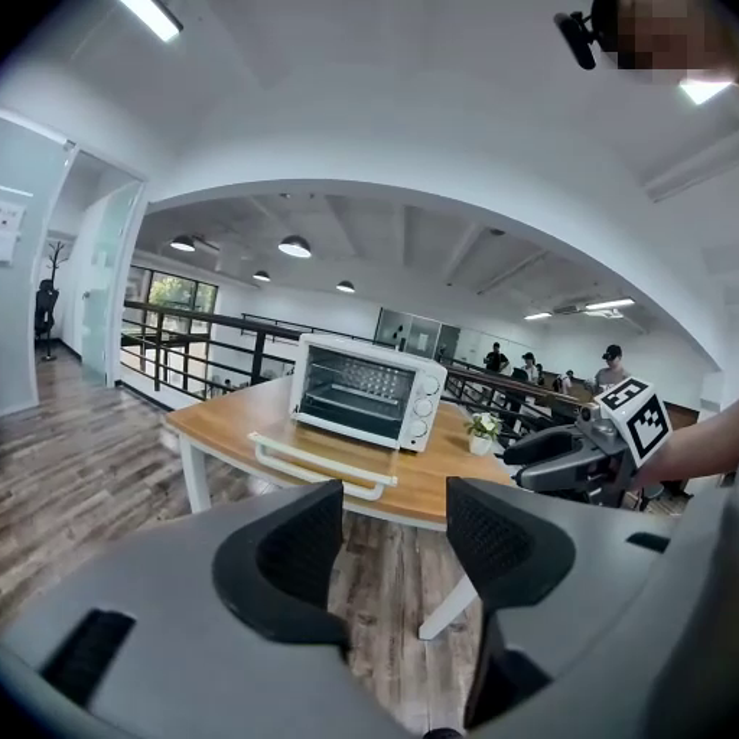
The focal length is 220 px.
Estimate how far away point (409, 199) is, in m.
1.41
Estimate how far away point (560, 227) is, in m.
1.25
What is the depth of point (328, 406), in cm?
67.9
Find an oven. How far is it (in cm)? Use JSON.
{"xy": [365, 394], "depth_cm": 84.6}
